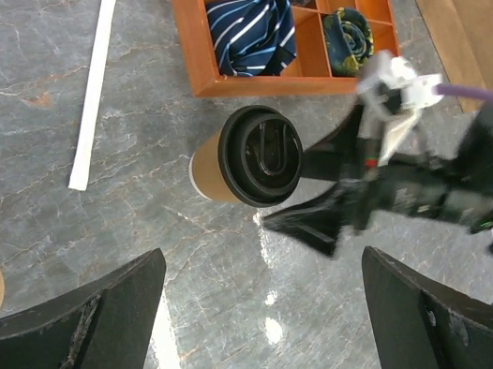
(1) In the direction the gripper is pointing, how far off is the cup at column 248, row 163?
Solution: about 14.4 cm
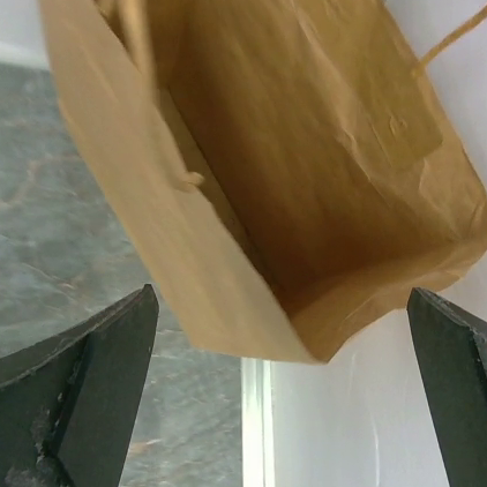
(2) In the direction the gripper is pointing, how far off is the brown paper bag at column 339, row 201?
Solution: about 15.0 cm
